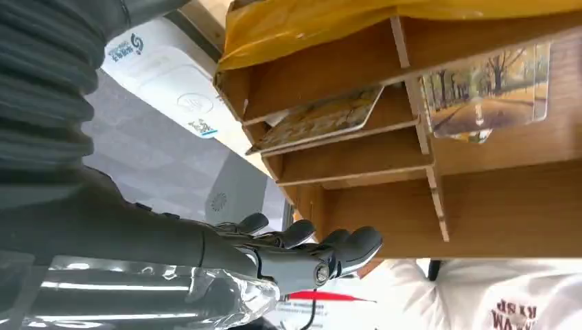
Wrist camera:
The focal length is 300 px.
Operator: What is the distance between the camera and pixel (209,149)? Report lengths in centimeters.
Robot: 207.9 cm.
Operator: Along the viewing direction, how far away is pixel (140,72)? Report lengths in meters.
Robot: 0.240 m.
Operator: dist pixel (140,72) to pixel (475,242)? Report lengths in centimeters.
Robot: 28.7 cm.
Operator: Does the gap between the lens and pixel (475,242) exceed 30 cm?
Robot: No.
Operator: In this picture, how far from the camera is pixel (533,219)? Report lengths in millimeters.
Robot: 199 mm.
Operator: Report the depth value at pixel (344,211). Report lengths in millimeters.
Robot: 269 mm.
